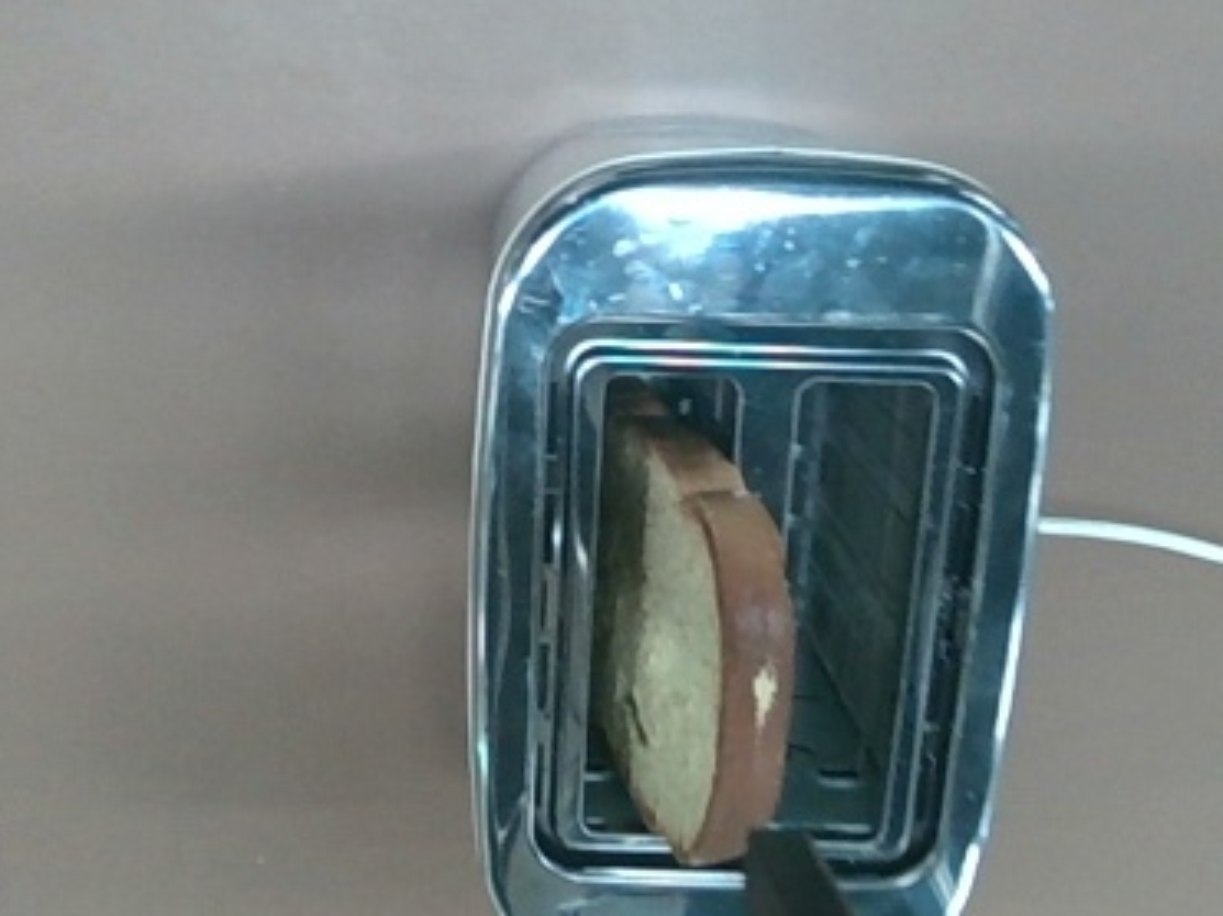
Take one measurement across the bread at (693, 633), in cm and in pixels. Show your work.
Actual span ≈ 11.2 cm
Edge pixels: (693, 433), (693, 864)
Apparent span = 864 − 433 = 431 px
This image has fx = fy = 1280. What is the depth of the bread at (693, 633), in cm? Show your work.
Distance = focal length × actual span ÷ apparent span = 1280 × 11.2 ÷ 431 = 33.3 cm
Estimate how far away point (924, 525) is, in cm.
35.1
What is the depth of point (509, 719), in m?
0.37
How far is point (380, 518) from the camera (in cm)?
54.7
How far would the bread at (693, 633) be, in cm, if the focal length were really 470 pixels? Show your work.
Distance = focal length × actual span ÷ apparent span = 470 × 11.2 ÷ 431 = 12.2 cm
